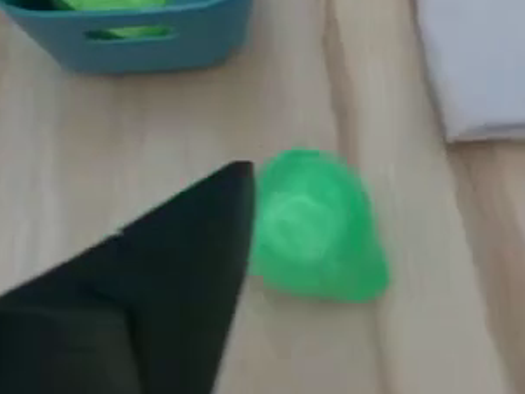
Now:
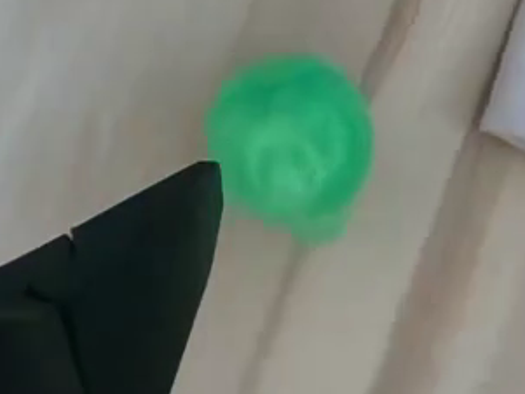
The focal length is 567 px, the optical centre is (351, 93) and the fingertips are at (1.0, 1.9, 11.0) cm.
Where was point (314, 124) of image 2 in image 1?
[303, 184]
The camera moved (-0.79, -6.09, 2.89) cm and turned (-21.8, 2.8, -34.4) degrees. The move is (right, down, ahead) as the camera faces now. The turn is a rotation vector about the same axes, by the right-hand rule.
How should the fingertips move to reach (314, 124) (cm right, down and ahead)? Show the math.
Match in image 1: (303, 184)
Lens distortion: small
Corrected for the turn = (303, 184) rotated by (21.8, -2.8, 34.4) degrees = (295, -75)
Parallax in y = -75 − 124 = -199 px
Pixels from centre = -75 − 93 = -168 px
Depth = (focal length × move down − pixels from centre × move ahead) / parallax = (567 × (-6.09) − (-168) × 2.89) / (-199) = (-3453.03 − (-485.52)) / (-199) = -2967.51 / (-199) = 14.9 cm
Right of the camera = (x − centre x) × depth / focal length = (314 − 351) × 14.9 / 567 = -1.0 cm
Down from the camera = (y − centre y) × depth / focal length = (124 − 93) × 14.9 / 567 = 0.8 cm
From the fingertips = (right, down, depth) − fingertips = (-1.0, 0.8, 14.9) − (1.0, 1.9, 11.0) = (-2.0, -1.1, 3.9) cm
Between the fingers? no
